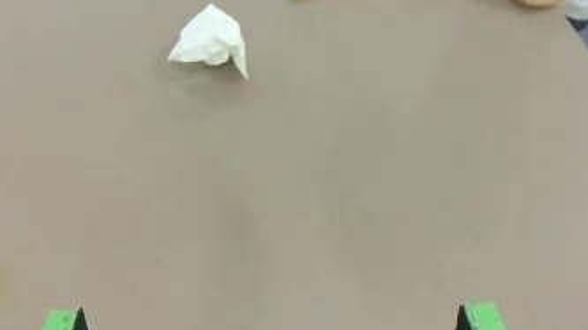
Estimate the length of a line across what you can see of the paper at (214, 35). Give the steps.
Actual size ≈ 4.5 cm
Edge pixels: (209, 63), (220, 10)
Size in pixels = √((220 - 209)² + (63 - 10)²) = 54 px
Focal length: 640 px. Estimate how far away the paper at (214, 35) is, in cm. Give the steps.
Depth = focal length · actual size / size in pixels = 640 · 4.5 / 54 = 53.3 cm
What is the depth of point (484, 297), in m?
0.475
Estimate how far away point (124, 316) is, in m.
0.458
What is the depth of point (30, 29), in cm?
55.2
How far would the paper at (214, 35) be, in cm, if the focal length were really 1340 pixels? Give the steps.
Depth = focal length · actual size / size in pixels = 1340 · 4.5 / 54 = 111.7 cm
